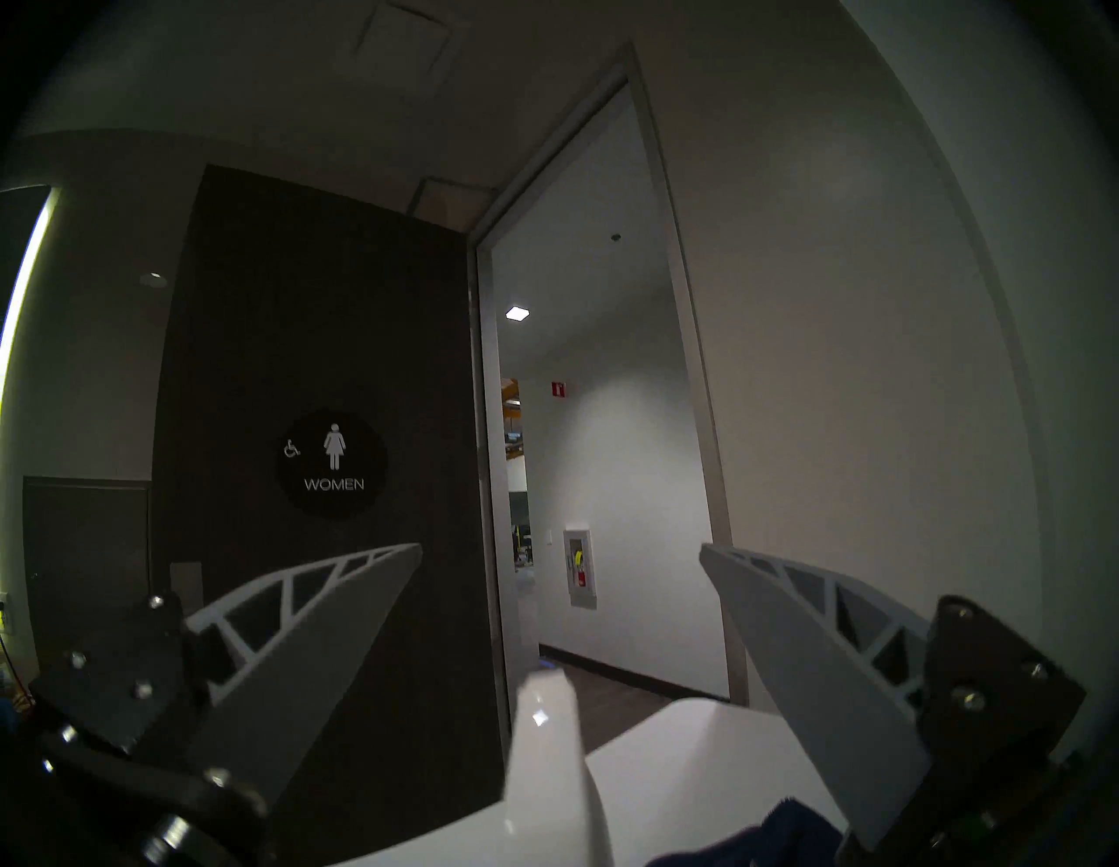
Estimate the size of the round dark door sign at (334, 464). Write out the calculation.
Actual size ≈ 29.2 cm
Endpoints: (276, 457), (385, 471)
Apparent size = √((385 - 276)² + (471 - 457)²) = 110 px
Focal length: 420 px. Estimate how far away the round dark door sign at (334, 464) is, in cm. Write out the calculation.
Depth = focal length × actual size / apparent size = 420 × 29.2 / 110 = 111.5 cm
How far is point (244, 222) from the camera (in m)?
1.083
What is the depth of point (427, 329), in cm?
141.4
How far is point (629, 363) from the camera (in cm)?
303.8
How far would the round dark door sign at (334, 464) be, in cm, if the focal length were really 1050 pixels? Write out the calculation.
Depth = focal length × actual size / apparent size = 1050 × 29.2 / 110 = 278.7 cm
